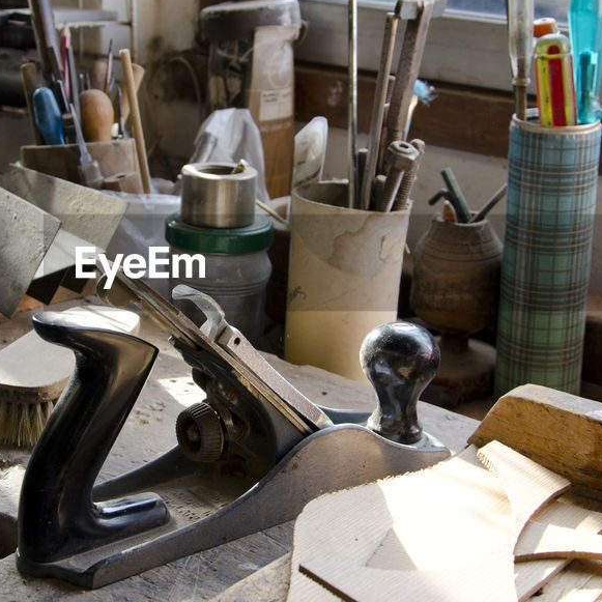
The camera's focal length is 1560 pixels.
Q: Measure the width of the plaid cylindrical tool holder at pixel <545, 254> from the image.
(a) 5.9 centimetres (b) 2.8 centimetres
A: a
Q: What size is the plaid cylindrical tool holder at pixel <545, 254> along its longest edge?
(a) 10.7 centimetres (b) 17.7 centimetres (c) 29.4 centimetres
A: b
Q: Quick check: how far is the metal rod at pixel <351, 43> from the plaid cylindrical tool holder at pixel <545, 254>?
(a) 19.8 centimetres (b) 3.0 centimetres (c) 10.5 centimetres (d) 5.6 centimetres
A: a
